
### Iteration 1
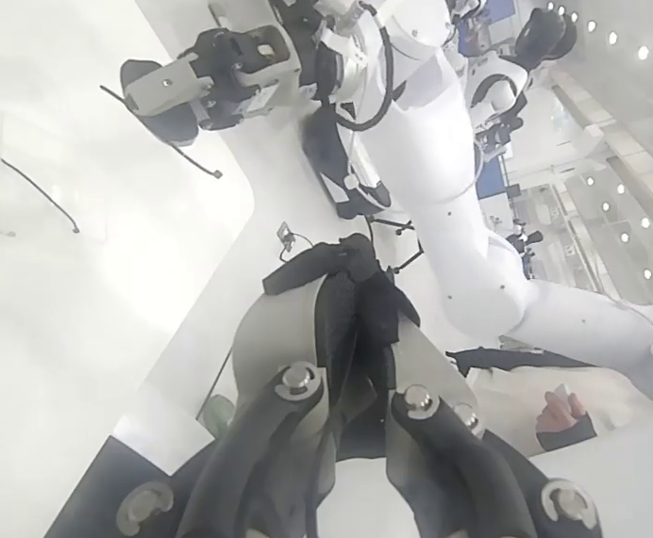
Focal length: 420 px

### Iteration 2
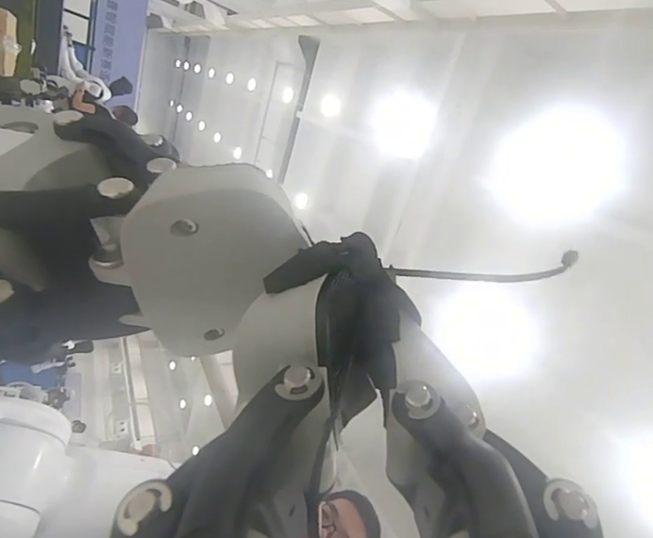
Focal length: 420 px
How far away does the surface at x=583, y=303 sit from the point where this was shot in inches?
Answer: around 169.3in
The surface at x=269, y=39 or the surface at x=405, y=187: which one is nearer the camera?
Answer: the surface at x=405, y=187
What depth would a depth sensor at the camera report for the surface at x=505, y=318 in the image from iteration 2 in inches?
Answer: around 187.7in
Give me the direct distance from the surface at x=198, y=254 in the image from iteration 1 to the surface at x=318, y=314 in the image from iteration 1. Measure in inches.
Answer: around 20.1in
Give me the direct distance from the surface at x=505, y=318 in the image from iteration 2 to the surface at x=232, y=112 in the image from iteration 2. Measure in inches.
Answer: around 223.9in
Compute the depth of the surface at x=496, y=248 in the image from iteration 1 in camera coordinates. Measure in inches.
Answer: around 20.6in
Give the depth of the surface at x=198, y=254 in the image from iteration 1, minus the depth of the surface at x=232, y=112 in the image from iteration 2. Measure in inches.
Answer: -276.0in
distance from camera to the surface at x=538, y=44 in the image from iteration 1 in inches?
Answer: around 78.1in
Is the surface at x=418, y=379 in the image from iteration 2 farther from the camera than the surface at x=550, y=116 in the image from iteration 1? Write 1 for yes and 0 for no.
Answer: 0
